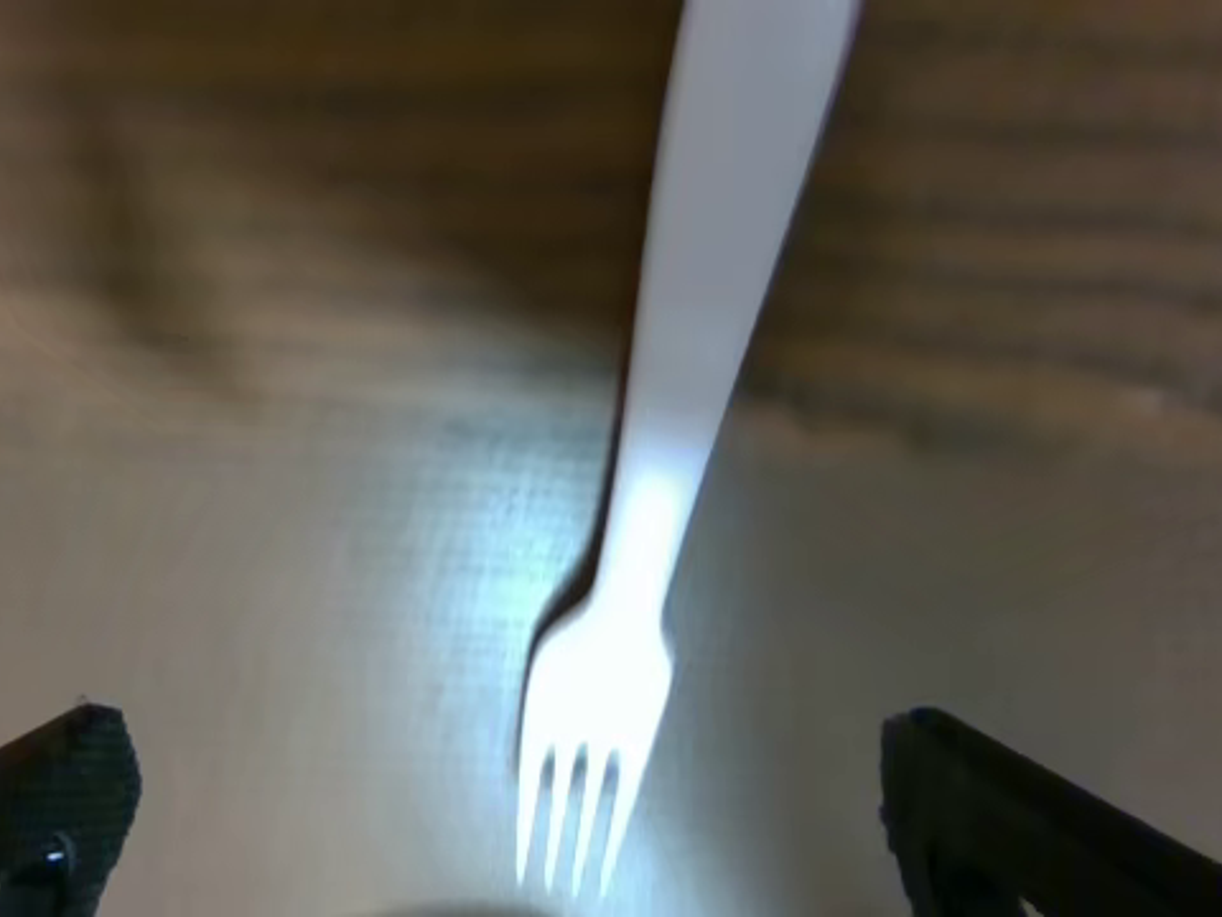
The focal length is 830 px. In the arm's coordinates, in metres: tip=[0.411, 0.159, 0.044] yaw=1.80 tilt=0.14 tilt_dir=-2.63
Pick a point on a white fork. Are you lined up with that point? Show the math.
White fork: pixel (757, 47)
Spot straight below the gripper: (500, 555)
Offset right in the image ≈ 0.036 m
Offset up in the image ≈ 0.082 m
Image right, in the arm's axes = (cos(yaw), sin(yaw)) = (cos(1.80), sin(1.80)) = (-0.227, 0.974)
Image up, in the arm's axes = (-sin(yaw), cos(yaw)) = (-0.974, -0.227)
Move = offset right × image right + offset up × image up = 0.036 × (-0.227, 0.974) + 0.082 × (-0.974, -0.227) = (-0.088, 0.016) m
Goal = tip + move = (0.411, 0.159) + (-0.088, 0.016) = (0.323, 0.175) m
Distance to move = √((-0.088)² + 0.016²) = 0.089 m
Lined up (within 0.02 m)? 0.089 ≥ 0.02, so no
